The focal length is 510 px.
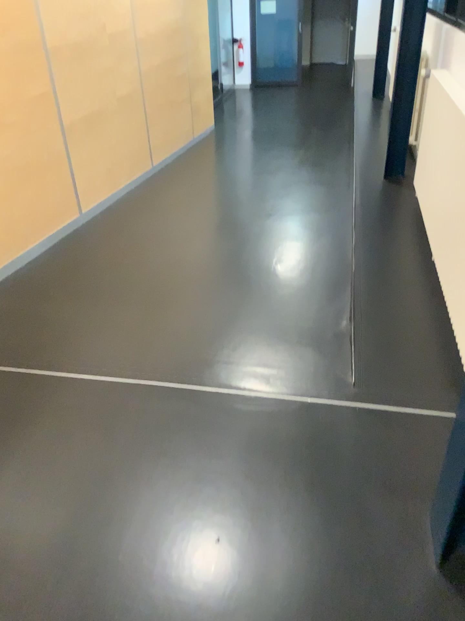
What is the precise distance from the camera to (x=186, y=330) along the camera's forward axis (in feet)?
8.18

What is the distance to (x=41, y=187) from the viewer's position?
339 centimetres

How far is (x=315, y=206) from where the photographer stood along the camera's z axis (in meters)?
4.14

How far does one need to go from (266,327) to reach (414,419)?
33.4 inches

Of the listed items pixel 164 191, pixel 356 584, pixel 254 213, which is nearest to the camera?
pixel 356 584

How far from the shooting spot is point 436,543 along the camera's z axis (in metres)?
1.43

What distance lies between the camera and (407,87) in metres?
3.70

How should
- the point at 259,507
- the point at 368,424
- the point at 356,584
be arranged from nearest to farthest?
the point at 356,584 → the point at 259,507 → the point at 368,424

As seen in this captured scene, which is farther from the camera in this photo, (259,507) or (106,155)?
(106,155)

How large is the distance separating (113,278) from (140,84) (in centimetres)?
275

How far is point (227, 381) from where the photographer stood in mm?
2119

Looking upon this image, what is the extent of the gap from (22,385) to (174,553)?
3.47ft

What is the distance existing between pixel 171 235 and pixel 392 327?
1.85 meters

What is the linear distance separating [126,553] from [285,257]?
2.13 metres

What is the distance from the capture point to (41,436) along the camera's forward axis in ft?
6.22

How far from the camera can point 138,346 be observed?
2369 mm

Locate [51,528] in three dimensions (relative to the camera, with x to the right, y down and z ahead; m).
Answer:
(-0.55, 0.68, 1.56)

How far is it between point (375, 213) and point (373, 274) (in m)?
0.89

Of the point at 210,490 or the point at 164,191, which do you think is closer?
the point at 210,490

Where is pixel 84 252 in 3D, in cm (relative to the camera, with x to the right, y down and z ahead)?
(-98, -35, 345)

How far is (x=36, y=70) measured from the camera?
128 inches

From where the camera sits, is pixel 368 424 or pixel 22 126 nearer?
pixel 368 424

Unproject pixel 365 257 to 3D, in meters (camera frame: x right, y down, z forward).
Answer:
(0.80, -0.28, 3.05)
